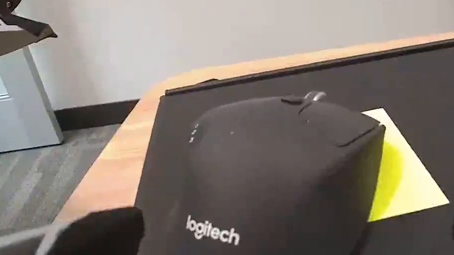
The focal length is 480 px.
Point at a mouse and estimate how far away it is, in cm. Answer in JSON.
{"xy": [276, 202], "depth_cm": 14.5}
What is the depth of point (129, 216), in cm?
10.4
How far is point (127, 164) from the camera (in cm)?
50.9
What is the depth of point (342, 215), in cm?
15.6
